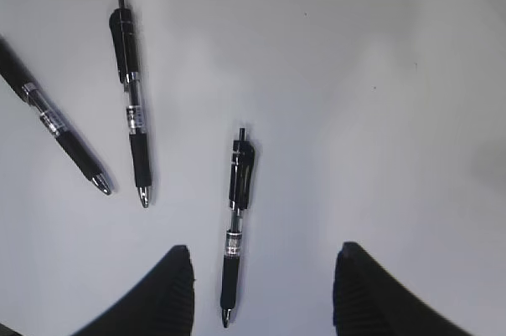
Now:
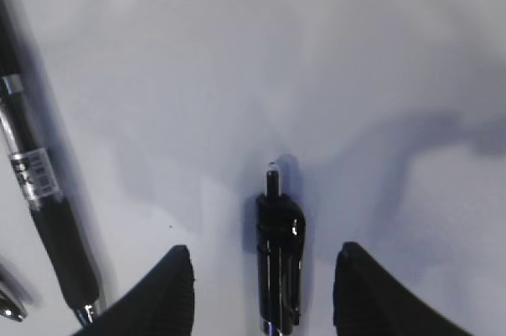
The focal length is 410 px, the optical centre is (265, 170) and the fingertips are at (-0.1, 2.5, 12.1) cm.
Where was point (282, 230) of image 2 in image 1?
[243, 152]
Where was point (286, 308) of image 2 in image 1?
[241, 193]
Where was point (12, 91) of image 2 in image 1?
[134, 78]
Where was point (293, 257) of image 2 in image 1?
[249, 166]
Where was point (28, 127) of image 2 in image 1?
[136, 95]
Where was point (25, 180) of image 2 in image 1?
[132, 118]
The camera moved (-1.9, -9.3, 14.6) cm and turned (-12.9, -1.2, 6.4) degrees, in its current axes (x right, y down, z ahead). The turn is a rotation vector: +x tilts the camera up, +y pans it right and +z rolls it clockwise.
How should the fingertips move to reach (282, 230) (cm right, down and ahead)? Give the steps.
In image 1: (243, 152)
Lens distortion: small
Without the rotation = (243, 152) rotated by (12.9, 1.2, -6.4) degrees = (244, 59)
Parallax in y = 59 - 230 = -171 px
Pixels from centre = 59 - 170 = -111 px
Depth = (focal length * move down - pixels from centre * move ahead) / parallax = (410 * (-9.3) - (-111) * 14.6) / (-171) = (-3813 - (-1620.6)) / (-171) = -2192.4 / (-171) = 12.8 cm
Right of the camera = (x - centre x) * depth / focal length = (282 - 265) * 12.8 / 410 = 0.5 cm
Down from the camera = (y - centre y) * depth / focal length = (230 - 170) * 12.8 / 410 = 1.9 cm
Offset = (right, down, depth) - fingertips = (0.5, 1.9, 12.8) - (-0.1, 2.5, 12.1) = (0.6, -0.6, 0.7) cm
Would closing now pinch that exact spot? maybe
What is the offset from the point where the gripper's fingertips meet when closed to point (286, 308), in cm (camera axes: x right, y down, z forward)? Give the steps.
In image 1: (241, 193)
Lens distortion: small
Without the rotation = (241, 193) rotated by (12.9, 1.2, -6.4) degrees = (247, 102)
Parallax in y = 102 - 308 = -206 px
Pixels from centre = 102 - 170 = -68 px
Depth = (focal length * move down - pixels from centre * move ahead) / parallax = (410 * (-9.3) - (-68) * 14.6) / (-206) = (-3813 - (-992.8)) / (-206) = -2820.2 / (-206) = 13.7 cm
Right of the camera = (x - centre x) * depth / focal length = (286 - 265) * 13.7 / 410 = 0.7 cm
Down from the camera = (y - centre y) * depth / focal length = (308 - 170) * 13.7 / 410 = 4.6 cm
Offset = (right, down, depth) - fingertips = (0.7, 4.6, 13.7) - (-0.1, 2.5, 12.1) = (0.8, 2.1, 1.6) cm
Would closing now pinch that exact spot? no
